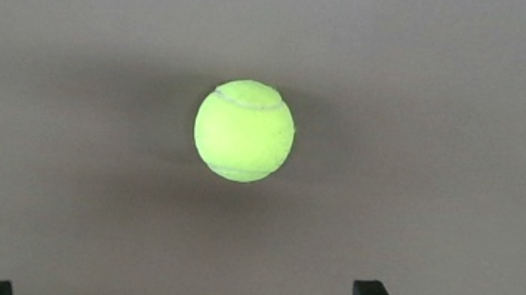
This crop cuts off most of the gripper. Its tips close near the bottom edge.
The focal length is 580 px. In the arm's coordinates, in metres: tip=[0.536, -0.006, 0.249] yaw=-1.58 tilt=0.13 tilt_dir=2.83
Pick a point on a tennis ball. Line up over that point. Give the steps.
Tennis ball: at (243, 129)
Where the gripper would land: (217, 101)
Offset right in the image ≈ 0.017 m
Offset up in the image ≈ -0.015 m
Image right, in the arm's axes = (cos(yaw), sin(yaw)) = (cos(-1.58), sin(-1.58)) = (-0.009, -1.000)
Image up, in the arm's axes = (-sin(yaw), cos(yaw)) = (1.000, -0.009)
Move = offset right × image right + offset up × image up = 0.017 × (-0.009, -1.000) + (-0.015) × (1.000, -0.009) = (-0.015, -0.017) m
New position = tip + move = (0.536, -0.006) + (-0.015, -0.017) = (0.521, -0.023) m
Length of the move = √((-0.015)² + (-0.017)²) = 0.023 m
Lined up already (within 0.02 m)? 0.023 ≥ 0.02, so no
